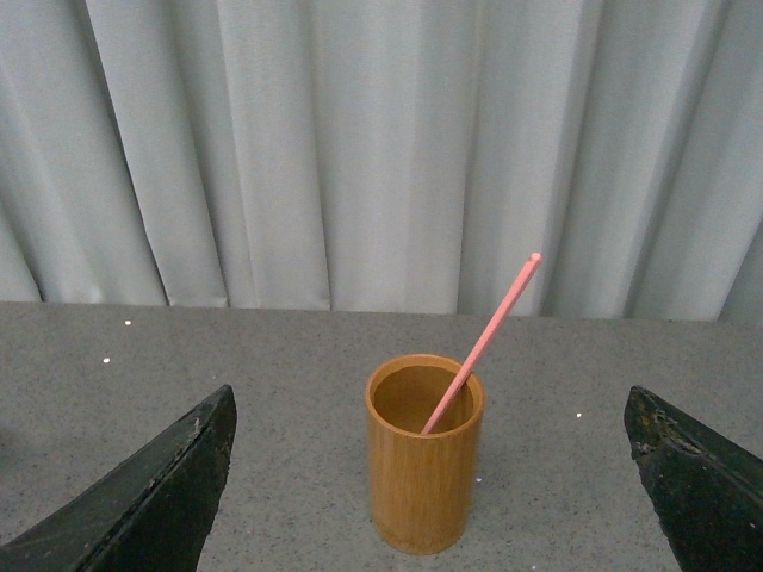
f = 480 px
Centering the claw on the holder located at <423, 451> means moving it 1.7 cm to the right and 16.0 cm down.
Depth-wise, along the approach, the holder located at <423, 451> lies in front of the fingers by 12.6 cm.
